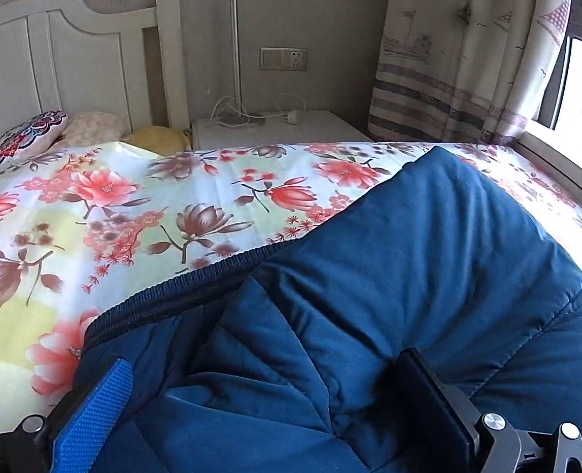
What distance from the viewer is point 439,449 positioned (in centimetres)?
6.7

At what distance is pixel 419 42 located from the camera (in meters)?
0.751

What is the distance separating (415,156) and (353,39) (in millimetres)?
821

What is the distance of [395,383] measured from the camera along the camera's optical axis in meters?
0.098

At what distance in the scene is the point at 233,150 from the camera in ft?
1.342

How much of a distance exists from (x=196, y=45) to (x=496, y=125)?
89.2 centimetres

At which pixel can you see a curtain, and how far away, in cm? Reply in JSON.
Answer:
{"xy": [465, 37], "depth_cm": 60.2}

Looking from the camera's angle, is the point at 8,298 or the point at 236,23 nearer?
the point at 8,298

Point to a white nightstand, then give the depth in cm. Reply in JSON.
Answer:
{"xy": [277, 128], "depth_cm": 92.1}

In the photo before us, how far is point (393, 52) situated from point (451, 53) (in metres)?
0.186

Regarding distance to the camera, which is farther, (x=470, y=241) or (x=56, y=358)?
(x=56, y=358)

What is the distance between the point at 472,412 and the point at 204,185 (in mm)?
321

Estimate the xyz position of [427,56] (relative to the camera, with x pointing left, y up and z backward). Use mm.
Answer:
(-415, 545, -763)

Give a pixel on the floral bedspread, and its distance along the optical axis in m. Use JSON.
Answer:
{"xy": [59, 220], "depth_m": 0.233}

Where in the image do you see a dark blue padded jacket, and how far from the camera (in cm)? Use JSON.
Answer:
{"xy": [439, 250], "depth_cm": 11.8}

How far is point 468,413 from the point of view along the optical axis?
0.215ft

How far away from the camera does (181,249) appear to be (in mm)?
248

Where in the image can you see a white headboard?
[8,52]

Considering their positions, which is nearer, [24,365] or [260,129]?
[24,365]

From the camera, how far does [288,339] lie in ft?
0.315

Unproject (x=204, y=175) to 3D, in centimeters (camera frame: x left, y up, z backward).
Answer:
(9.9, 7.2, -35.0)

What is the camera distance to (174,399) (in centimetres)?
8.2
